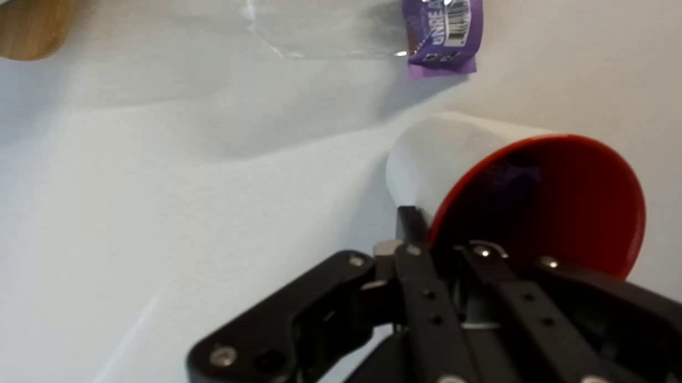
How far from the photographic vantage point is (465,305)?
0.415ft

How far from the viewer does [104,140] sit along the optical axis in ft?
0.797

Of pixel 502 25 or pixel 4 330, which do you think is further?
pixel 4 330

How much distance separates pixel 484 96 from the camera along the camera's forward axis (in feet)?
0.827

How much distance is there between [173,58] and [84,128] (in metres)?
0.067

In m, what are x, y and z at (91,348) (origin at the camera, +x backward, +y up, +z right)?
(-0.271, -0.104, -0.164)

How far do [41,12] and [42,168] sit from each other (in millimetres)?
91

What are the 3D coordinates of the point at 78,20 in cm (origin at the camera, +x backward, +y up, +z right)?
(-22.7, 9.5, -14.5)

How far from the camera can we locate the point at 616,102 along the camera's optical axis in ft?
0.851

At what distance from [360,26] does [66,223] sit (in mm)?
213

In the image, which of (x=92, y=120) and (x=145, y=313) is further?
(x=145, y=313)

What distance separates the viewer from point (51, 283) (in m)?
0.259

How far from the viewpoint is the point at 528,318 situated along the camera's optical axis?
8.9cm

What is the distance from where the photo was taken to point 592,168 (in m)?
0.167

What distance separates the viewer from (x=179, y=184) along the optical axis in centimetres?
25.1

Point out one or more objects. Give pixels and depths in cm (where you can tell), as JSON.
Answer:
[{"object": "purple wrapper", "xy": [448, 29], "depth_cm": 21.9}, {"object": "clear bag", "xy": [329, 24]}]

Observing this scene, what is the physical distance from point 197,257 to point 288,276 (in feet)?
0.195
